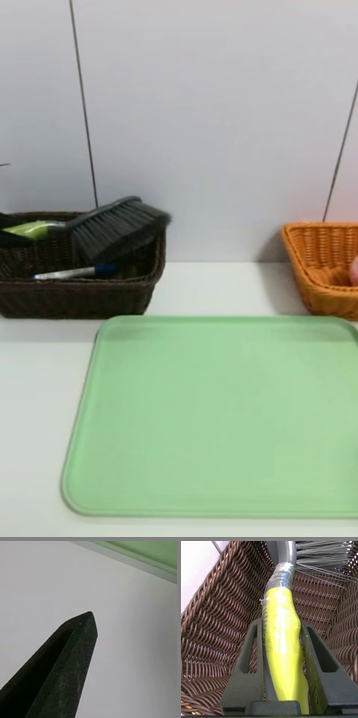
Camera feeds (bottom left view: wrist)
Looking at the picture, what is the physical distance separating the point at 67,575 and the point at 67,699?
0.619 ft

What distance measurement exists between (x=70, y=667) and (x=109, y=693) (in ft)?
0.497

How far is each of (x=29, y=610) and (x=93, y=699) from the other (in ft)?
0.262

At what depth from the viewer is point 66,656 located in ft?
0.336

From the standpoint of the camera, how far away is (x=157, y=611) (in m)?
0.244

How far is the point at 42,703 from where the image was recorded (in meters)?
0.088

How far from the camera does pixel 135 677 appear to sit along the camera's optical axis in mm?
244

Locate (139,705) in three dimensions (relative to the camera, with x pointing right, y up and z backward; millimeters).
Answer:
(31, -47, -239)

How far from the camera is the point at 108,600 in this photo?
0.864ft

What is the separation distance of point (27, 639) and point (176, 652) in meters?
0.107

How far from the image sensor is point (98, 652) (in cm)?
26.0

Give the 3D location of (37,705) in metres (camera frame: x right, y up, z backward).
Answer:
(-0.010, -0.016, -0.088)

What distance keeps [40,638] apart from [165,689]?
0.096 meters

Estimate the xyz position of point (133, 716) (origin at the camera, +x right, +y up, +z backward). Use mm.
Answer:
(27, -54, -240)

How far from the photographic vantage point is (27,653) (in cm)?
28.6

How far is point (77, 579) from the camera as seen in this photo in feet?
0.910

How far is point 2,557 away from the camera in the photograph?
1.024 ft
